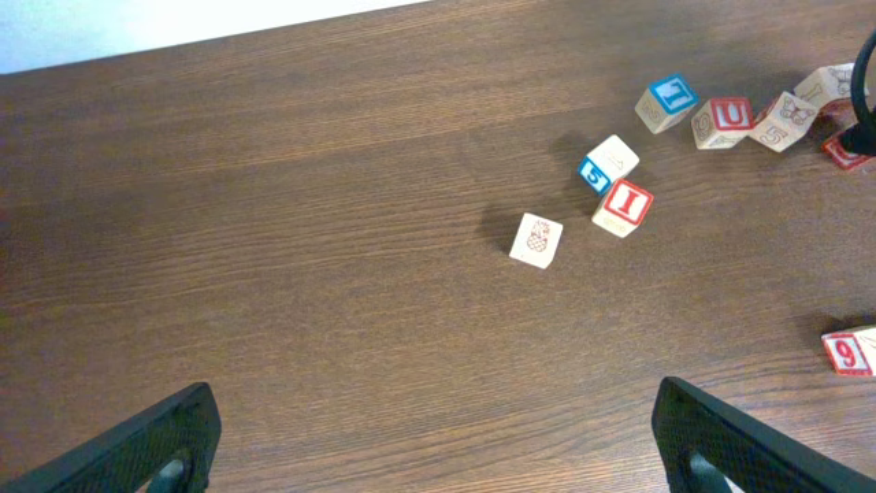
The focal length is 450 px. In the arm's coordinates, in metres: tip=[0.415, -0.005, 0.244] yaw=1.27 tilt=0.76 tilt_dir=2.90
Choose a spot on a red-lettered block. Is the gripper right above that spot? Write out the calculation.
Red-lettered block: at (846, 159)
Spot straight below the gripper: (456, 392)
Gap right in the picture ≈ 0.325 m
Gap up in the picture ≈ 0.187 m
Picture right, in the arm's axes = (cos(yaw), sin(yaw)) = (cos(1.27), sin(1.27)) = (0.296, 0.955)
Picture up, in the arm's axes = (-sin(yaw), cos(yaw)) = (-0.955, 0.296)
Move = gap right * picture right + gap up * picture up = 0.325 * (0.296, 0.955) + 0.187 * (-0.955, 0.296) = (-0.082, 0.366) m
Goal = tip + move = (0.415, -0.005) + (-0.082, 0.366) = (0.333, 0.361) m
Length of the move = sqrt((-0.082)^2 + 0.366^2) = 0.375 m
Lined up (within 0.02 m)? 0.375 >= 0.02, so no
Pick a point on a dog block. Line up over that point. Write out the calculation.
Dog block: at (722, 122)
Spot straight below the gripper: (456, 392)
Gap right in the picture ≈ 0.215 m
Gap up in the picture ≈ 0.208 m
Picture right, in the arm's axes = (cos(yaw), sin(yaw)) = (cos(1.27), sin(1.27)) = (0.296, 0.955)
Picture up, in the arm's axes = (-sin(yaw), cos(yaw)) = (-0.955, 0.296)
Move = gap right * picture right + gap up * picture up = 0.215 * (0.296, 0.955) + 0.208 * (-0.955, 0.296) = (-0.135, 0.267) m
Goal = tip + move = (0.415, -0.005) + (-0.135, 0.267) = (0.280, 0.262) m
Length of the move = sqrt((-0.135)^2 + 0.267^2) = 0.299 m
Lined up already (within 0.02 m)? 0.299 >= 0.02, so no
